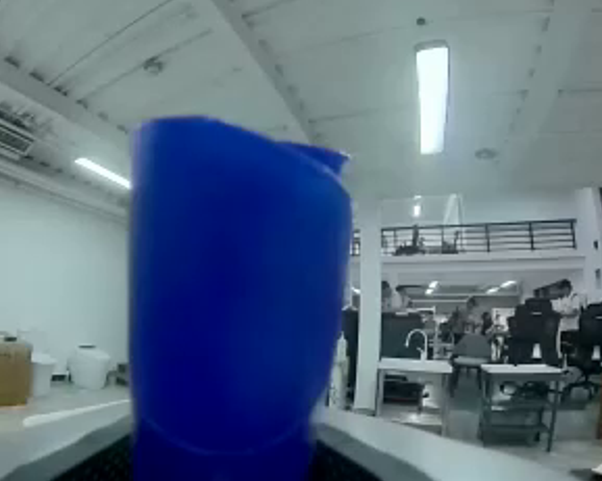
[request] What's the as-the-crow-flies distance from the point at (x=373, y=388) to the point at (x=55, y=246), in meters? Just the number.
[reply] 4.28
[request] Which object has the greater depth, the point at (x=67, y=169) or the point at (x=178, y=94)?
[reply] point at (x=67, y=169)
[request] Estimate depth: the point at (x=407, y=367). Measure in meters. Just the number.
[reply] 3.02
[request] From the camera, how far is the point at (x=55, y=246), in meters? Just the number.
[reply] 3.33
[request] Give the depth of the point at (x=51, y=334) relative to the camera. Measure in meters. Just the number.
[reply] 3.15
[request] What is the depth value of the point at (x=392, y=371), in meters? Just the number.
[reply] 3.02
